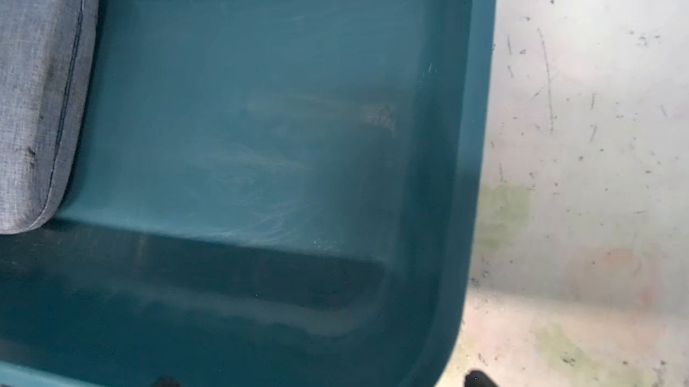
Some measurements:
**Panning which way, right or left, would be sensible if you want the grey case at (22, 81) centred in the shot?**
left

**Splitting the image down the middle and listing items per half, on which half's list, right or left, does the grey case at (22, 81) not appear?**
right

